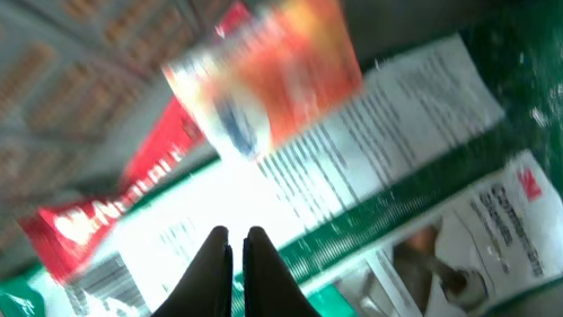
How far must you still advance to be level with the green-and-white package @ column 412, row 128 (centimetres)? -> 8.4
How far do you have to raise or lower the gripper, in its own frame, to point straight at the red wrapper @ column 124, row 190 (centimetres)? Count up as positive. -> -3.8
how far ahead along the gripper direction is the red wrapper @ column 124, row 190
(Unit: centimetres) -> 7.3
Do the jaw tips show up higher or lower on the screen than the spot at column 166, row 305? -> higher
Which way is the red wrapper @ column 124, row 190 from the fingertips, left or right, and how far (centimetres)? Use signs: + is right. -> -5.2
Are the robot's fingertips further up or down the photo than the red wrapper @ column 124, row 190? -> down
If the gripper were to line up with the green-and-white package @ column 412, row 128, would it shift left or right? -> right
